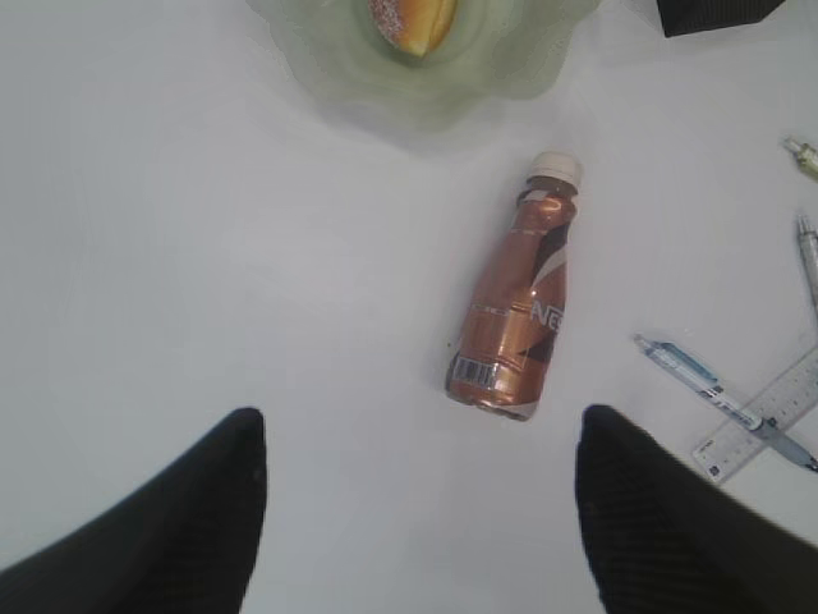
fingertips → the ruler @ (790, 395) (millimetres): 385
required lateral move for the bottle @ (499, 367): right
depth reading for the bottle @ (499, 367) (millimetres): 359
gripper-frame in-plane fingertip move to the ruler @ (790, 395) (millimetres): right: 244, down: 143
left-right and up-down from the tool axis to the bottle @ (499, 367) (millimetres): right: 47, down: 100
